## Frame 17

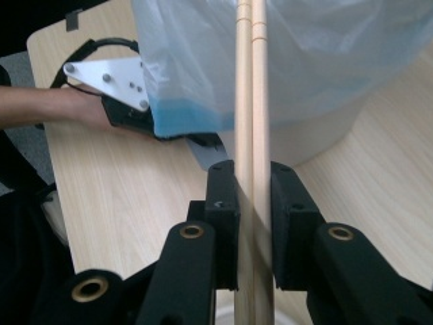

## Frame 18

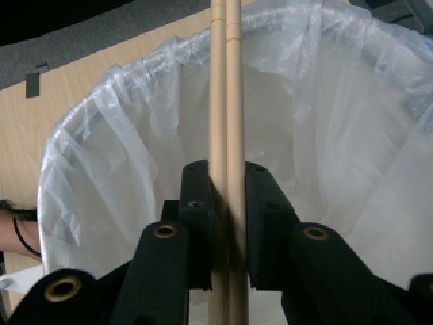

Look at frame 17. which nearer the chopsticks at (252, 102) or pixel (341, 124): the chopsticks at (252, 102)
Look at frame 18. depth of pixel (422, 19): 15.4 cm
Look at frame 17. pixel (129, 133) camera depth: 40.0 cm
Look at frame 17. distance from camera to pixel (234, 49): 15.7 cm
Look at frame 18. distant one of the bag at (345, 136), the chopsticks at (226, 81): the bag
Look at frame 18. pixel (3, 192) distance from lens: 39.4 cm
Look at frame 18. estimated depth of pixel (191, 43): 16.3 cm
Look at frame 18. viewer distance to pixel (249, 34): 16.9 cm
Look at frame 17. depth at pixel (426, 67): 38.1 cm
